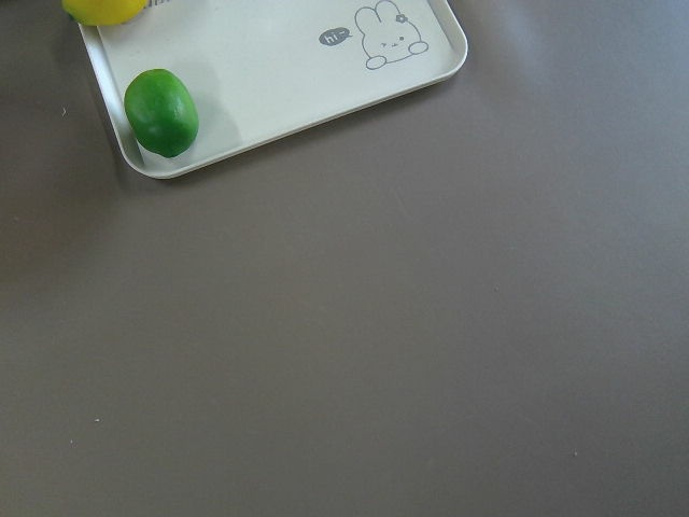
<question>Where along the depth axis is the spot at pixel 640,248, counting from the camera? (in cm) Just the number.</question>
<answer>41.2</answer>
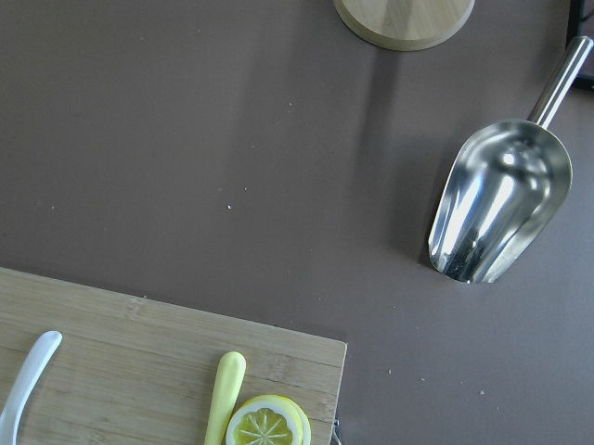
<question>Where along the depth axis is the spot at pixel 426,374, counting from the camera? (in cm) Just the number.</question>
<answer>37.7</answer>
